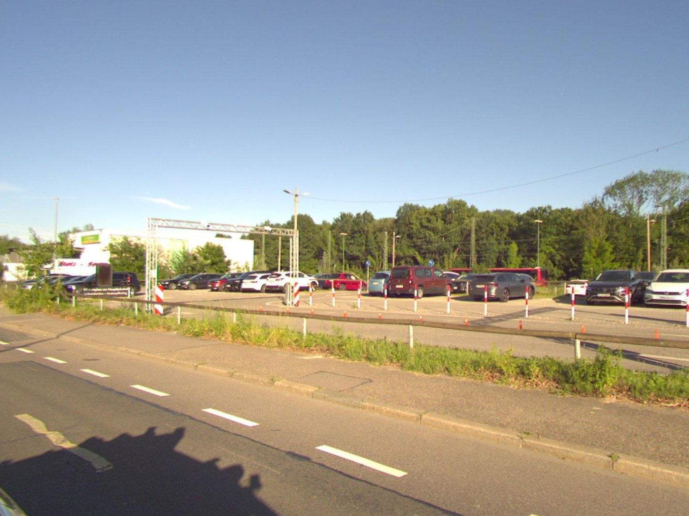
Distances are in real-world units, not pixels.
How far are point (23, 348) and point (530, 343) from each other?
1141 cm

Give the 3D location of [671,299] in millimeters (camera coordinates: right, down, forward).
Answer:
(12695, 1557, 17825)

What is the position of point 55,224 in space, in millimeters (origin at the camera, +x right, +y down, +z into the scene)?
(-26766, -3040, 47602)

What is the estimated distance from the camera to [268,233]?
22.1m

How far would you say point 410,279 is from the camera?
26.6 metres

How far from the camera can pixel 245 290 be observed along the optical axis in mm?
38131

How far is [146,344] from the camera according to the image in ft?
40.0

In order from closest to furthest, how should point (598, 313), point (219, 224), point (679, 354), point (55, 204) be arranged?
point (679, 354) → point (598, 313) → point (219, 224) → point (55, 204)

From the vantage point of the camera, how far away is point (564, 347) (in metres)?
9.37

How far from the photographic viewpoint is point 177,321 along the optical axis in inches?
598

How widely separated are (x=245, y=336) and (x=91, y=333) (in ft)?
19.8

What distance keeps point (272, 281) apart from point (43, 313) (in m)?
15.6

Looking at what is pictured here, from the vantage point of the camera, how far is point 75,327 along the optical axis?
16476mm

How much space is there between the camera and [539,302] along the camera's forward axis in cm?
2297

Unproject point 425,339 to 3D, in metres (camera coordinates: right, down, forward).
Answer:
(1.88, 1.84, 11.04)

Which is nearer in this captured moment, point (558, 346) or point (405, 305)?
point (558, 346)

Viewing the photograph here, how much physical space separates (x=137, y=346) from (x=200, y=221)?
8668mm

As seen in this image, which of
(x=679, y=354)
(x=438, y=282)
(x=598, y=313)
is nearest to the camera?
(x=679, y=354)

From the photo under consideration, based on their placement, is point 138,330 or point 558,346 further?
point 138,330

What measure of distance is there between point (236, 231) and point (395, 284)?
10131 millimetres

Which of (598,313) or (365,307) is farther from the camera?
(365,307)

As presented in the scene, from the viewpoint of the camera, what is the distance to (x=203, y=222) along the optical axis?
19.6 meters

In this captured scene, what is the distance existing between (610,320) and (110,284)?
26104 millimetres
